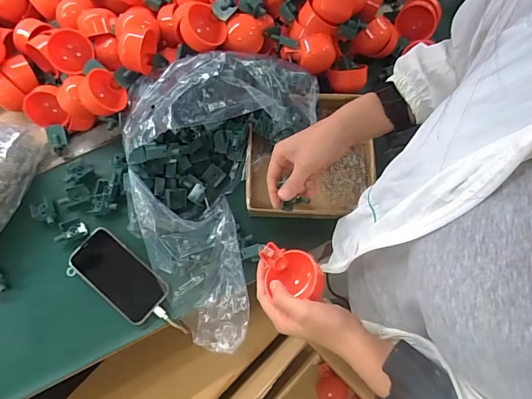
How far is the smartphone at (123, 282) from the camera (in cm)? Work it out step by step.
Opposite edges: (82, 243), (154, 309)
Real size across the line of sight ≈ 14.6 cm
Size in the image = √((154 - 82)² + (309 - 243)²) = 98 px
Focal length ≈ 400 px
Depth = focal length × real size / size in the image = 400 × 14.6 / 98 = 59.6 cm
